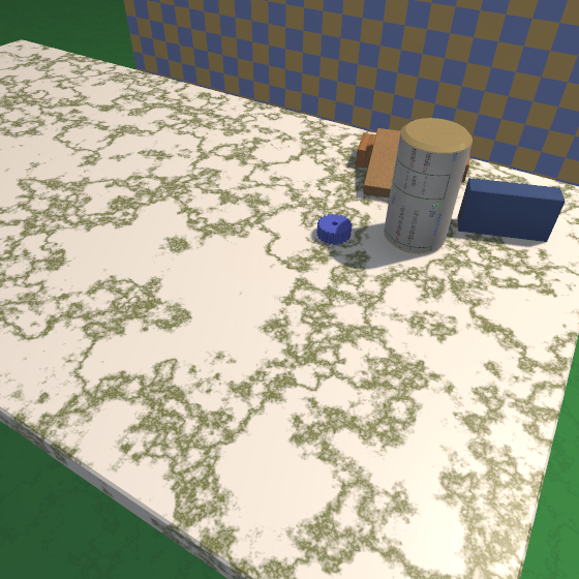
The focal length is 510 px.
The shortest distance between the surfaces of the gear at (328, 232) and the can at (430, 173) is 3.6 centimetres.
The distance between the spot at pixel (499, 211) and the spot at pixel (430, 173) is 12.0 centimetres.
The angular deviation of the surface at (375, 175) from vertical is 69°.
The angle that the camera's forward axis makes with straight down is 47°.
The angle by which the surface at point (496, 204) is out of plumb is 0°.
